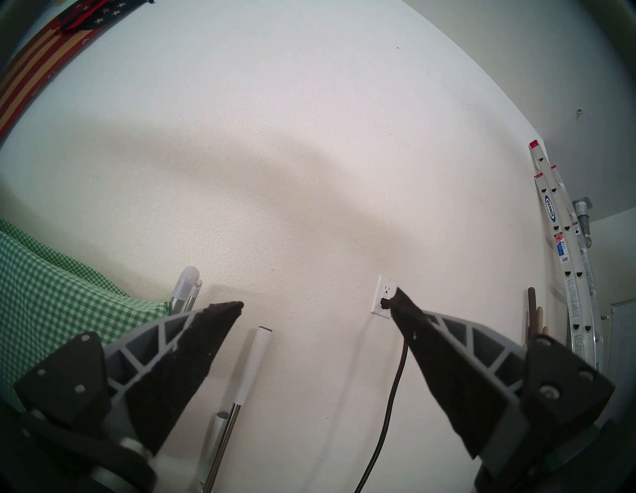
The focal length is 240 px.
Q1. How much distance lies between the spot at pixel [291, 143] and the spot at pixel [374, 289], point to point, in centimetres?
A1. 47.5 cm

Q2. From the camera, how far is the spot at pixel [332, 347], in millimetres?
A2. 585 mm

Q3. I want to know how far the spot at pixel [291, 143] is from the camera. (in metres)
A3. 0.678 m

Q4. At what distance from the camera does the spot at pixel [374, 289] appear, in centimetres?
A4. 67.4 cm

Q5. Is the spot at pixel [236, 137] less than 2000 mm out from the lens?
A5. yes

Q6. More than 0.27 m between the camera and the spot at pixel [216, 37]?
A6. yes

